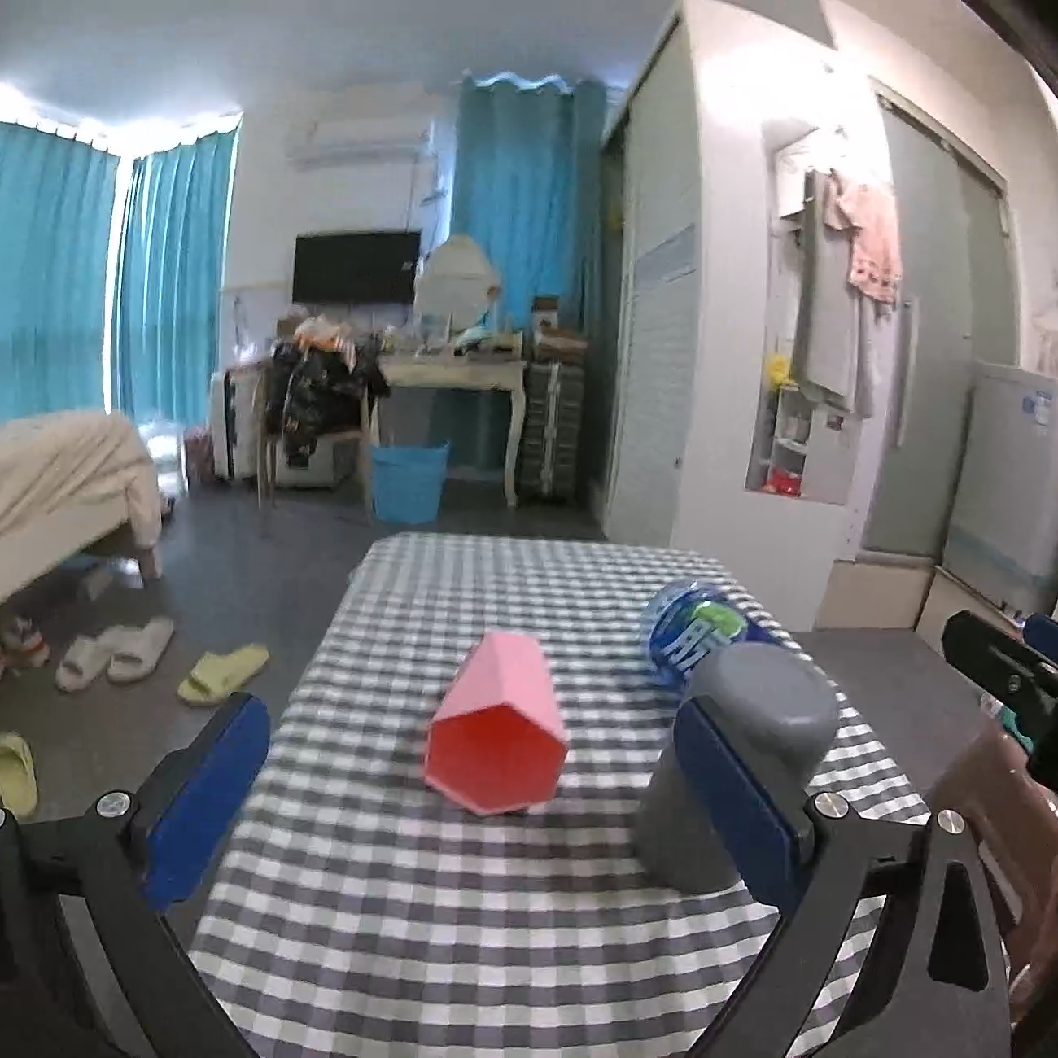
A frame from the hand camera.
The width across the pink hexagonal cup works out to 5.9 centimeters.
